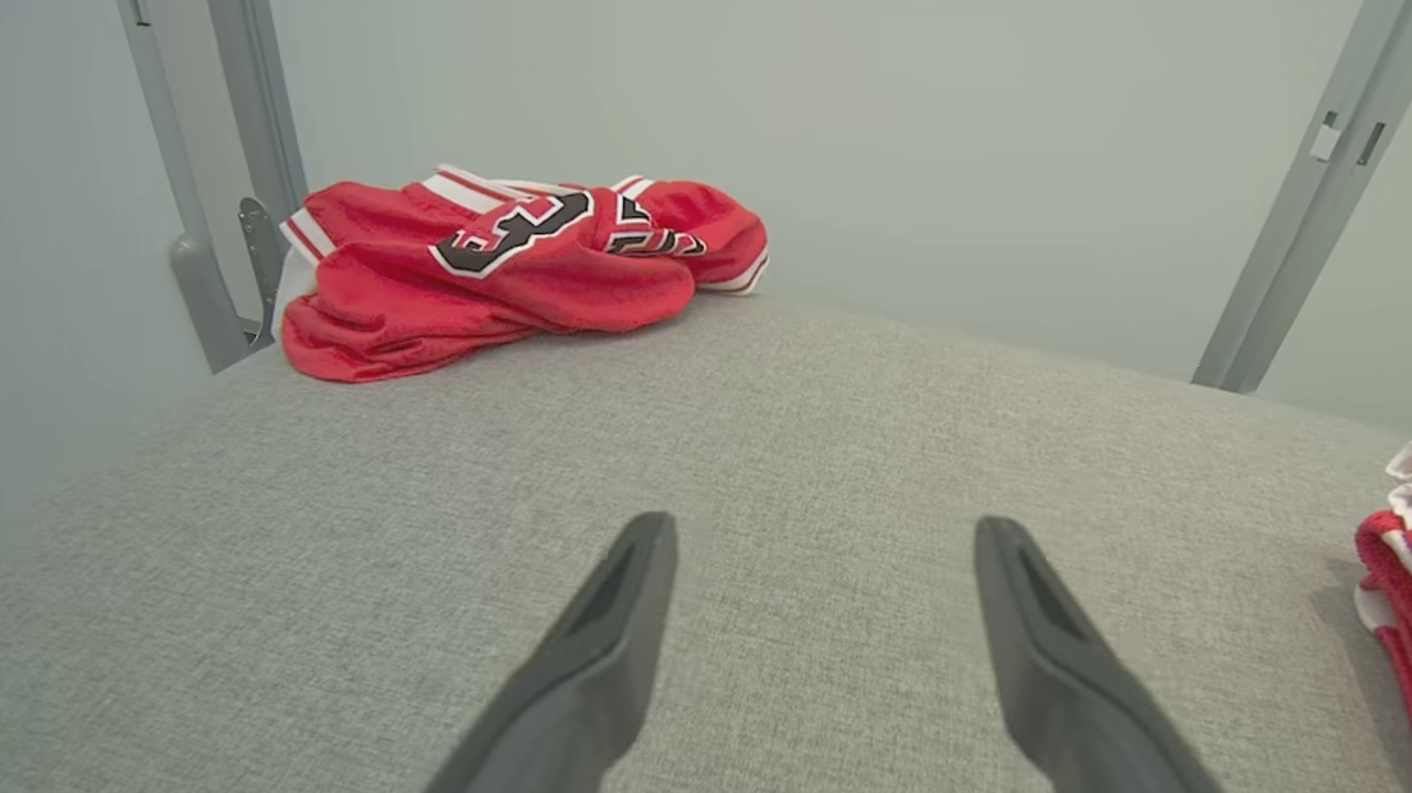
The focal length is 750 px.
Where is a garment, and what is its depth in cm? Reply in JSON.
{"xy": [460, 262], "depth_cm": 33.4}
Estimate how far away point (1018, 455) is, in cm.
32.7
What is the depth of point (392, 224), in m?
0.365
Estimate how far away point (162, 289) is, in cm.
67.7
